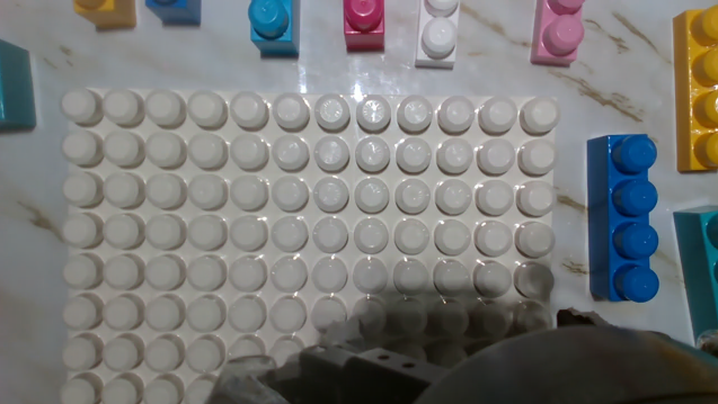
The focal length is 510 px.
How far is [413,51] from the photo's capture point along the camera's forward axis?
424 millimetres

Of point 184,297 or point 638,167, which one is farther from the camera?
point 184,297

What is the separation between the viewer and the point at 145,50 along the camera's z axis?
1.395 feet

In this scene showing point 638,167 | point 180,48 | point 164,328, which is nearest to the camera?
point 638,167

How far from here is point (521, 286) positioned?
39.2 cm

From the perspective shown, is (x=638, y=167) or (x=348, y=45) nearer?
(x=638, y=167)

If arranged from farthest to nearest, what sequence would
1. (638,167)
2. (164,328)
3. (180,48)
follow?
(180,48) > (164,328) > (638,167)

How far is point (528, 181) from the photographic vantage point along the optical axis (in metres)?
0.401

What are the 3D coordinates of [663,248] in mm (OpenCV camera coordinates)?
(254, 39, 423)

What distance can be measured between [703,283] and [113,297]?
0.462 m

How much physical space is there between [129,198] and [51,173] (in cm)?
8.9

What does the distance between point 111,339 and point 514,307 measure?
319mm

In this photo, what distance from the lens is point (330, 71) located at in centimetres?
42.5

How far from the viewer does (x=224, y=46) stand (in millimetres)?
425

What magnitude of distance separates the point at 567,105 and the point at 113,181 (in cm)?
36.6

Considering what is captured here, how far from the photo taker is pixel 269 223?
0.404 m

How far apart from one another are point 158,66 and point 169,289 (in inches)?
7.18

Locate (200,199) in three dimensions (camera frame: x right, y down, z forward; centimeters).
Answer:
(-12.2, -0.2, 39.5)

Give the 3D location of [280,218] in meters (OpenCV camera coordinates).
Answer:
(-0.062, 0.013, 0.402)

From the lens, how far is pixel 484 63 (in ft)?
1.386

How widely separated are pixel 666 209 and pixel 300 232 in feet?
0.993

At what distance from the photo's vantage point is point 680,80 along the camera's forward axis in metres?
0.413
